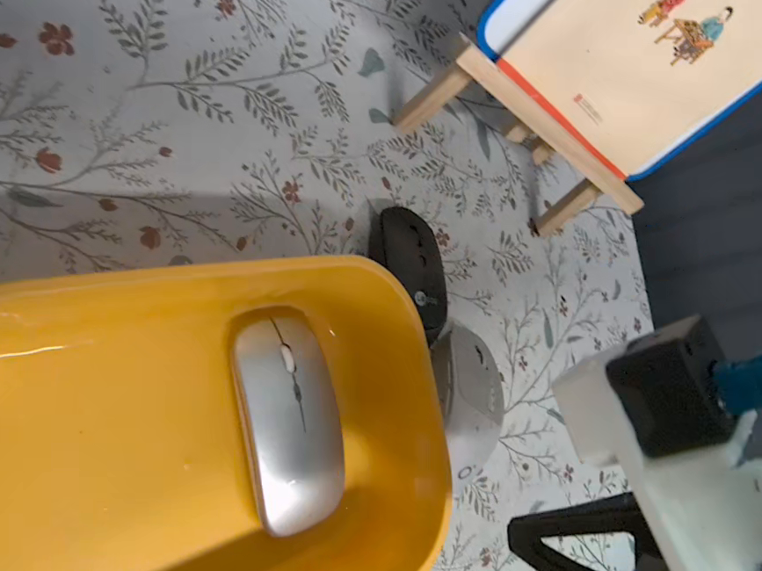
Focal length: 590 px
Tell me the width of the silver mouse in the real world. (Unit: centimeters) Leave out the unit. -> 5.2
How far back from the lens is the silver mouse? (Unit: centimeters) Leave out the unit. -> 30.9
